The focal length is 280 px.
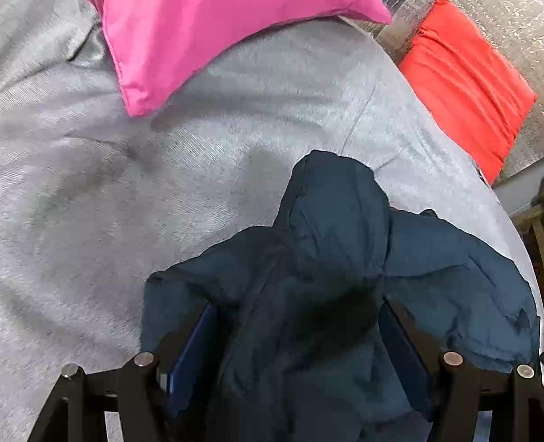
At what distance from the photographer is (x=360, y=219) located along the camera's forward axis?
5.09 inches

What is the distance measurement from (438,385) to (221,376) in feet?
0.252

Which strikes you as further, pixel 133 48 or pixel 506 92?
pixel 506 92

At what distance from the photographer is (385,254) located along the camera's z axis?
13.4 centimetres

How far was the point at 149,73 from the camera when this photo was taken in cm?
15.4

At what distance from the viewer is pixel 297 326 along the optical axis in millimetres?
106

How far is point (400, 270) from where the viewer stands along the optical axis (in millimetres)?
138

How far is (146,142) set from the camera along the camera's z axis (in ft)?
0.569

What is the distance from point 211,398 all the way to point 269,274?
0.058 m

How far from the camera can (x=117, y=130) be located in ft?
0.547

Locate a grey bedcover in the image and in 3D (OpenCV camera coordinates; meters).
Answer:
(73, 195), at (-0.126, -0.018, 0.140)

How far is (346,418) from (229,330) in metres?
0.062

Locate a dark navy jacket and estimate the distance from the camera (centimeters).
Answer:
(341,239), 12.3 centimeters

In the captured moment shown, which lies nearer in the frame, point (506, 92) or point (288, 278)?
point (288, 278)

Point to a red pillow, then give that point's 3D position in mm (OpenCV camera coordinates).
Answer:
[466, 79], at (442, -342, 456)

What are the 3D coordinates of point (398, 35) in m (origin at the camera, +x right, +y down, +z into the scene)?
(0.326, -0.509, 0.554)

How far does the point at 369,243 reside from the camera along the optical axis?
12.9 cm

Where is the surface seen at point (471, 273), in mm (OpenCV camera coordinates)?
(131, 34, 144)

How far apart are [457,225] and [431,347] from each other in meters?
0.326

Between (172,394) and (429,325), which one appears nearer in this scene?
(172,394)
